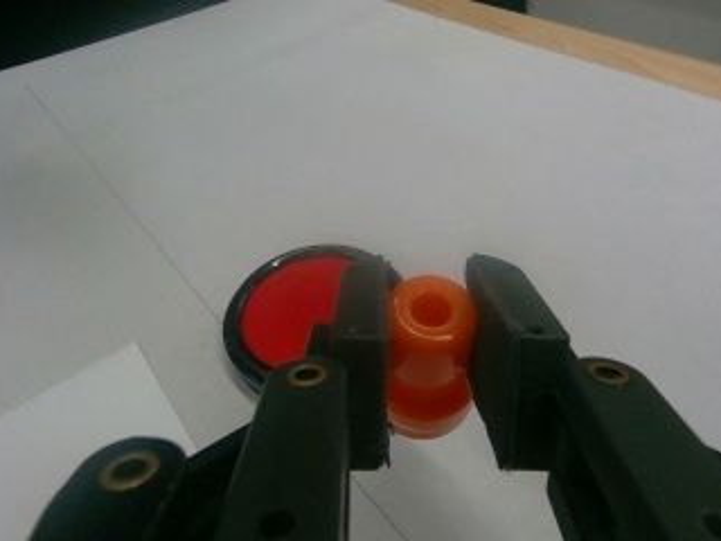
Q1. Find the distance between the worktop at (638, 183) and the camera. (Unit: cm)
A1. 23.4cm

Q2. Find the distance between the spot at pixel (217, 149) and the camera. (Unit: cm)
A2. 29.4cm

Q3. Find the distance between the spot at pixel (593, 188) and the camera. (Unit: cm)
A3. 23.4cm

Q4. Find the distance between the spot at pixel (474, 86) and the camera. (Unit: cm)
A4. 31.8cm

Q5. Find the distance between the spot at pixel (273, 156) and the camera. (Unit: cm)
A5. 28.3cm

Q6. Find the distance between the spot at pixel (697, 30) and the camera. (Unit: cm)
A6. 121.4cm

